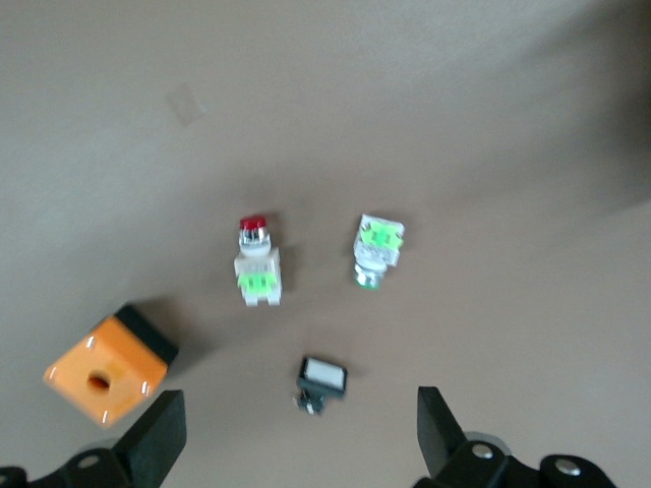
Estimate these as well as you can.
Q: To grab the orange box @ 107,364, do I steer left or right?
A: left
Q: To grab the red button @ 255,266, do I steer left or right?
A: left
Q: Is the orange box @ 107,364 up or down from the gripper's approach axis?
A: down
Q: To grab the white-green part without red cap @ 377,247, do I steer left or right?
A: right
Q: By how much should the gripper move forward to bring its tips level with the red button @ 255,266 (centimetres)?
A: around 19.6 cm
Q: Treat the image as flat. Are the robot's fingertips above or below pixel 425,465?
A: above
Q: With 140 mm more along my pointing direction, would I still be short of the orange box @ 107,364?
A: yep
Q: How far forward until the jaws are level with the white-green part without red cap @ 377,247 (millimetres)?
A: around 186 mm
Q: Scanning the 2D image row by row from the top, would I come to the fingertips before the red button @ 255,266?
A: nope
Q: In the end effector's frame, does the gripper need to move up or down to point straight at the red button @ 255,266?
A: up
